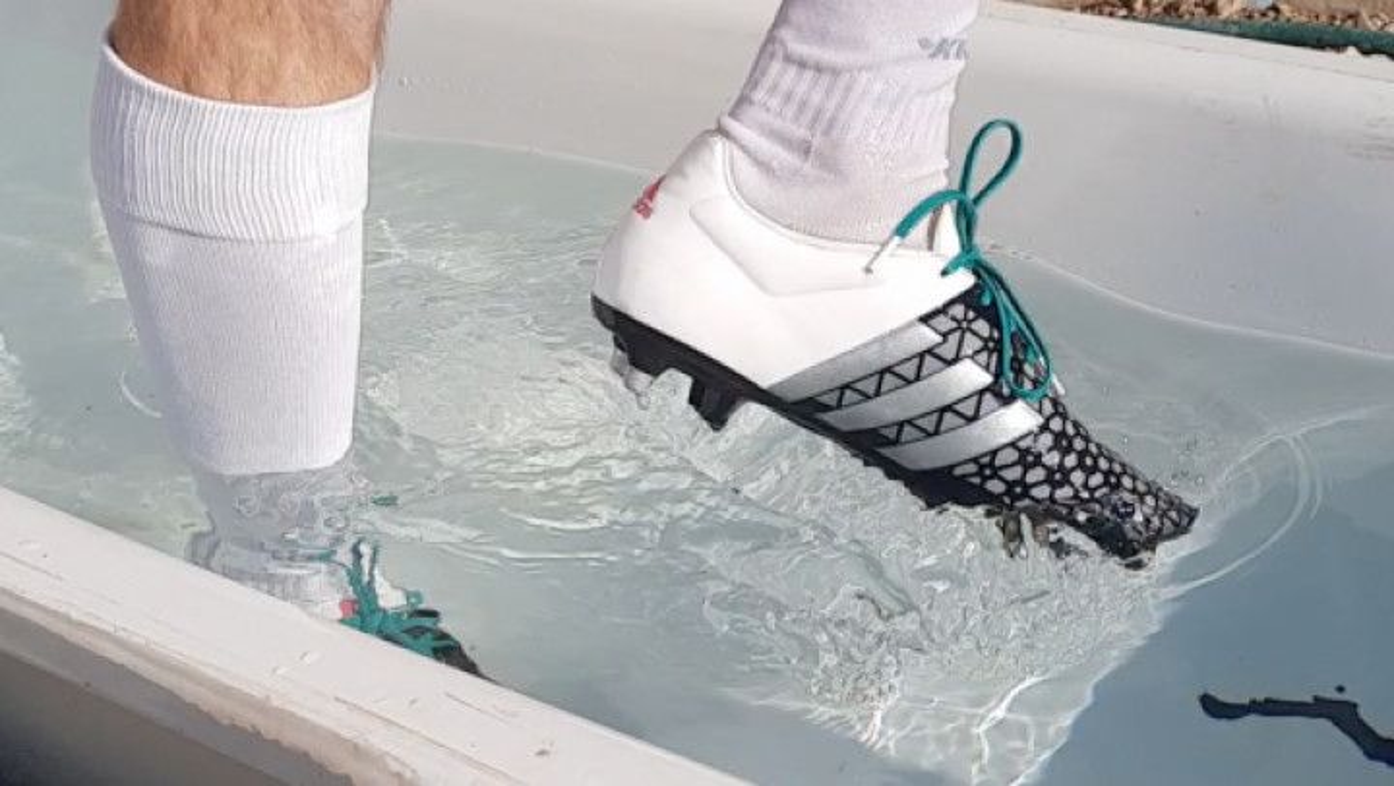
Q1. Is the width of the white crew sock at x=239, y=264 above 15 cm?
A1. Nope

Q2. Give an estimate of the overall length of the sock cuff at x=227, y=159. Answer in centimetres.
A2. 11.4 cm

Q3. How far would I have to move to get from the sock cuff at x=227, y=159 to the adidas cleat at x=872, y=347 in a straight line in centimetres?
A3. 32.9 cm

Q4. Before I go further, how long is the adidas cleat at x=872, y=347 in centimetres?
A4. 29.9 cm

